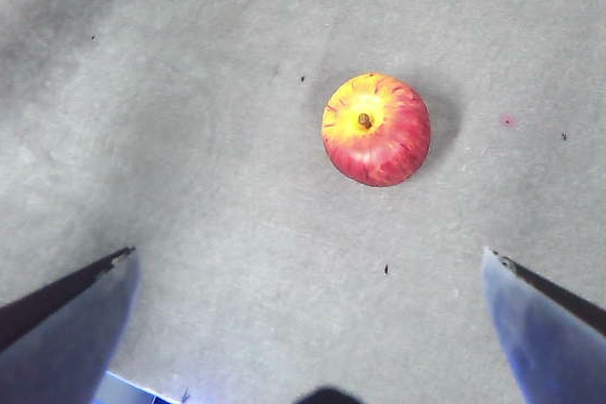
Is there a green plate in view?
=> No.
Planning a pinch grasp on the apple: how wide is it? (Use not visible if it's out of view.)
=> A grasp on the apple requires a jaw opening of about 0.069 m.
